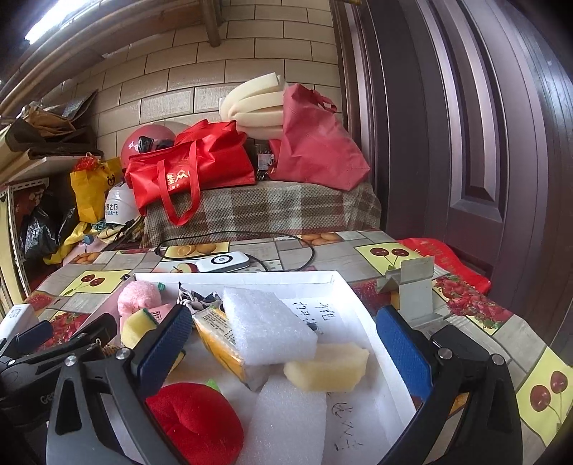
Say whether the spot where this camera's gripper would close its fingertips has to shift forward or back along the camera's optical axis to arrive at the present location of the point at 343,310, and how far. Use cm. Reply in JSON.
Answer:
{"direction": "forward", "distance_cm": 11.4}

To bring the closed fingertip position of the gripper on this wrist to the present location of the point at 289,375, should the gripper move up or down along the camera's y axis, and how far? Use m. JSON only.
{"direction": "down", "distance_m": 0.060}

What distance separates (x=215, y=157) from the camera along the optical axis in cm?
54.4

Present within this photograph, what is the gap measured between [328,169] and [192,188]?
0.36 metres

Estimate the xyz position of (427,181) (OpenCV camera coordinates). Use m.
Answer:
(0.496, -0.211, 0.628)

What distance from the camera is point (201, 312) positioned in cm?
18.2

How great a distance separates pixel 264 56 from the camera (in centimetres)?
74.2

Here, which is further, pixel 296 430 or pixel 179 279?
pixel 179 279

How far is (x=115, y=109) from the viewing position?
688 mm

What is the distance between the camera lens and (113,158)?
0.71 m

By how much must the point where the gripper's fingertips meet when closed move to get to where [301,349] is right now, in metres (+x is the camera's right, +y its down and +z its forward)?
(0.010, 0.034, 0.004)

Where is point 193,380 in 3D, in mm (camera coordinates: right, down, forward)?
(-82, 126, 161)

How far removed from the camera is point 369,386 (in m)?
0.15

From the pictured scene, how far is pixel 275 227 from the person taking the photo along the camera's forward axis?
634mm

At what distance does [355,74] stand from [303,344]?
0.91m

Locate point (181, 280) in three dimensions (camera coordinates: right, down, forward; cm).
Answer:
(-13.9, 5.1, 27.3)

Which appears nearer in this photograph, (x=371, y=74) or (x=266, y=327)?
(x=266, y=327)

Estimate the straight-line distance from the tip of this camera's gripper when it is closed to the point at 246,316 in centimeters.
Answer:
4.0

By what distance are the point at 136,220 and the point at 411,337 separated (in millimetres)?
841

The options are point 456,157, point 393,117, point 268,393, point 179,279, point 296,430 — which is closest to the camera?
point 296,430

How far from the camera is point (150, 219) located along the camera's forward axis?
0.59 metres

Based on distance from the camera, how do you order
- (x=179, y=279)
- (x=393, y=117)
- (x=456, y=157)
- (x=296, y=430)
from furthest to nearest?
(x=393, y=117), (x=456, y=157), (x=179, y=279), (x=296, y=430)

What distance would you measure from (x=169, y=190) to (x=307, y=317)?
19.79 inches

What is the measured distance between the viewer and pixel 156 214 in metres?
0.60

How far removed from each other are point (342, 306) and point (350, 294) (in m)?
0.03

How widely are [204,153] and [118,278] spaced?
38.5 cm

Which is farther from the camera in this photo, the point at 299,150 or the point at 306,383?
the point at 299,150
